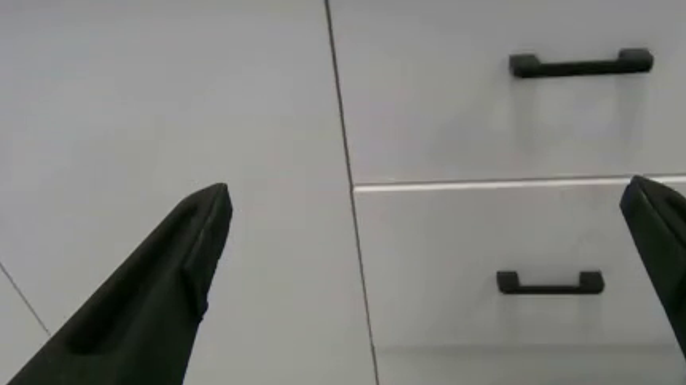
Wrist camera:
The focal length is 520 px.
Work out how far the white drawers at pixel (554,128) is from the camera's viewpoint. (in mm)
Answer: About 415 mm
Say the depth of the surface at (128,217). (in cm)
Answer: About 50.2 cm
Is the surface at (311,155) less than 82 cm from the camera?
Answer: Yes
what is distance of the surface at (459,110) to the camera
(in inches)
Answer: About 16.4 in
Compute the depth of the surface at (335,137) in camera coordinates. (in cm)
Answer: About 43.8 cm
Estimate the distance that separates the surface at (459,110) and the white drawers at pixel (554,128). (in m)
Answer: About 0.080 m
